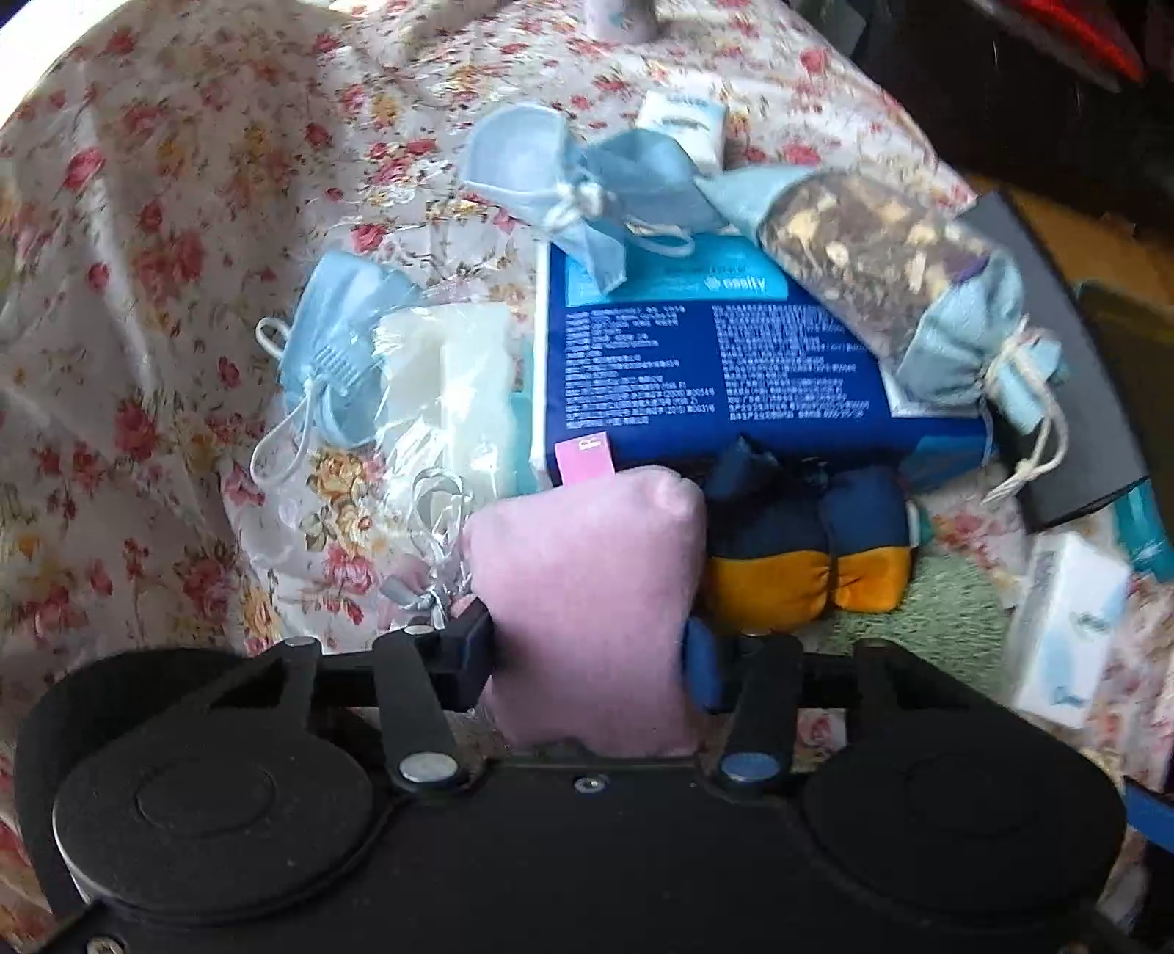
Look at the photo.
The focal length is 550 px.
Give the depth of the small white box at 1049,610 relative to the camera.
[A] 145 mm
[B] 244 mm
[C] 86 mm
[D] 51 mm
A
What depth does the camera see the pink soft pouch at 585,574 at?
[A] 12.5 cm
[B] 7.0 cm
A
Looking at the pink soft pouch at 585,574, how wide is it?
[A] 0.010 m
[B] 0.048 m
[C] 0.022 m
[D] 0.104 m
B
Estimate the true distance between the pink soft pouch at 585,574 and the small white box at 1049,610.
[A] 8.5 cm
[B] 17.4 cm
B
